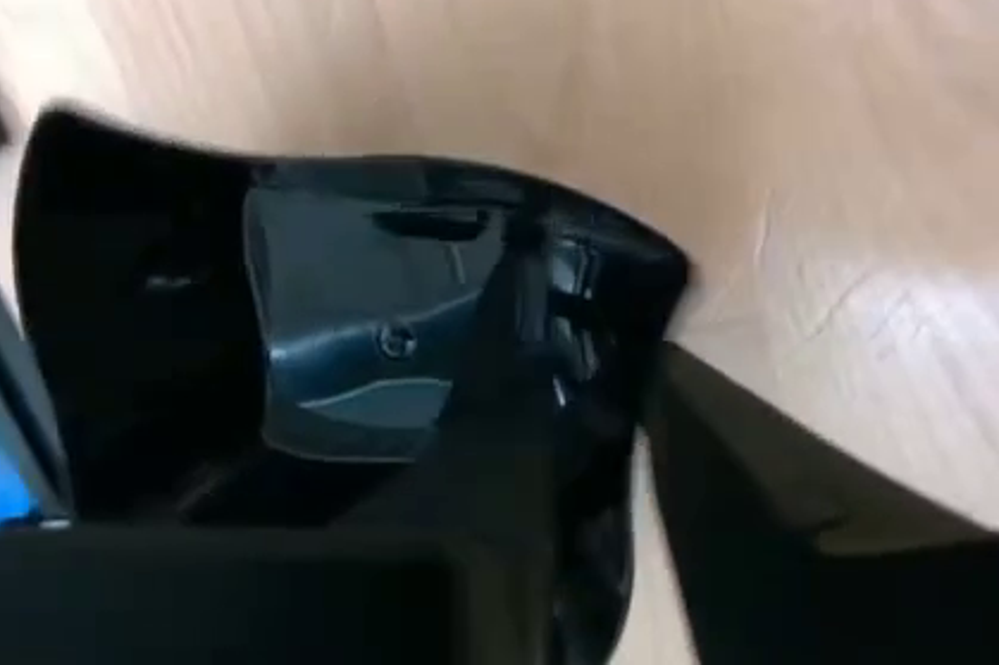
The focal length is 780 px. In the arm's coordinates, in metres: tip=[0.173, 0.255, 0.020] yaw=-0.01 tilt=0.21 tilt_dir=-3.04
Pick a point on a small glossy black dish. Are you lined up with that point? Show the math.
Small glossy black dish: at (325, 332)
Going straight down, the gripper lands at: (593, 371)
Error right in the picture: about -0.043 m
Error up in the picture: about 0.000 m
Picture right, in the arm's axes = (cos(yaw), sin(yaw)) = (cos(-0.01), sin(-0.01)) = (1.000, -0.010)
Picture up, in the arm's axes = (-sin(yaw), cos(yaw)) = (0.010, 1.000)
Move = error right * picture right + error up * picture up = -0.043 * (1.000, -0.010) + 0.000 * (0.010, 1.000) = (-0.043, 0.000) m
Goal = tip + move = (0.173, 0.255) + (-0.043, 0.000) = (0.130, 0.255) m
Length of the move = sqrt((-0.043)^2 + 0.000^2) = 0.043 m
Lined up (within 0.02 m)? 0.043 >= 0.02, so no
